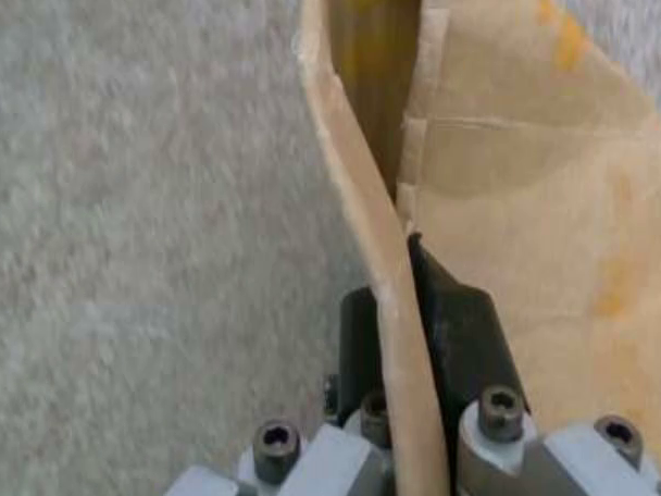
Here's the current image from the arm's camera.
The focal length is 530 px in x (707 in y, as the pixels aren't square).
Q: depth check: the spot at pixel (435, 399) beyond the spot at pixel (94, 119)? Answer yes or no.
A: No.
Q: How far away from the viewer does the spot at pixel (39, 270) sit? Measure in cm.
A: About 18.3 centimetres.
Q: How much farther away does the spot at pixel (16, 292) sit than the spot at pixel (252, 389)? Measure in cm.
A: About 2.8 centimetres.
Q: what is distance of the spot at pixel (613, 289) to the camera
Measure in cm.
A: About 13.9 centimetres.
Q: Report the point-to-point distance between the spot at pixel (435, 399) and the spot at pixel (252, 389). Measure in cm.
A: About 6.9 centimetres.
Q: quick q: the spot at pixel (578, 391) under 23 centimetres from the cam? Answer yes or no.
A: Yes.
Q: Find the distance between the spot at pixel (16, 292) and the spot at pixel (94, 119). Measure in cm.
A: About 5.3 centimetres.
